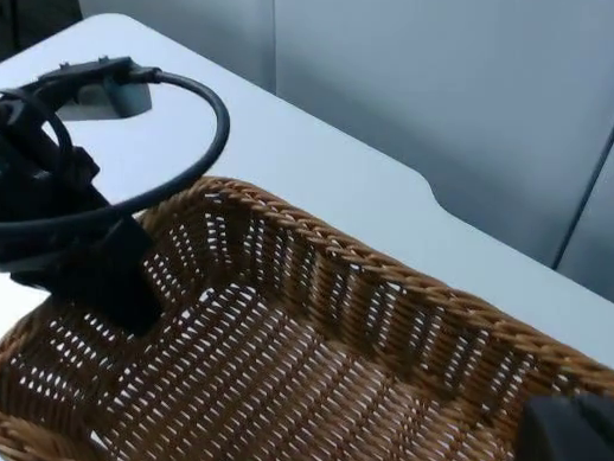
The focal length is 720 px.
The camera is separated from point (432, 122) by 730 millimeters.
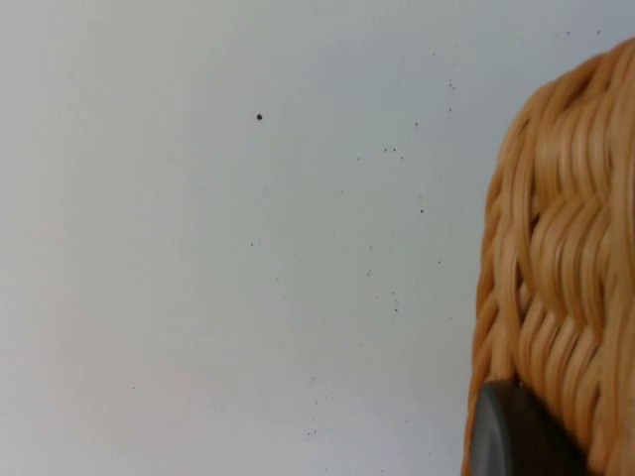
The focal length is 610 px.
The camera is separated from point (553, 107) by 98 millimeters.
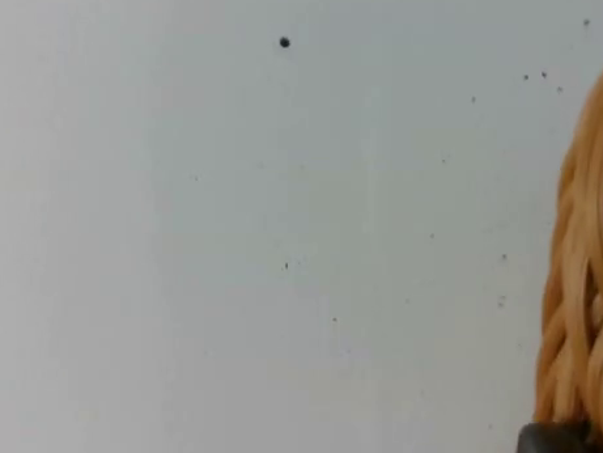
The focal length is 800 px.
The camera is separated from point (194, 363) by 183 millimeters.
